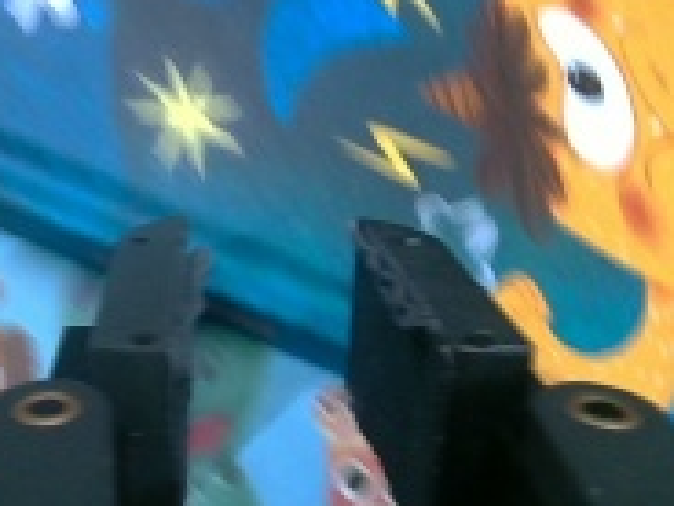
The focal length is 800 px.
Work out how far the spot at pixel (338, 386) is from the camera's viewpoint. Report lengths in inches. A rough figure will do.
5 in.
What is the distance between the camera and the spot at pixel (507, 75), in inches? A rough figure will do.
6 in.
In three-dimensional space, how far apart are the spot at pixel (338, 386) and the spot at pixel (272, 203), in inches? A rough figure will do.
1 in.
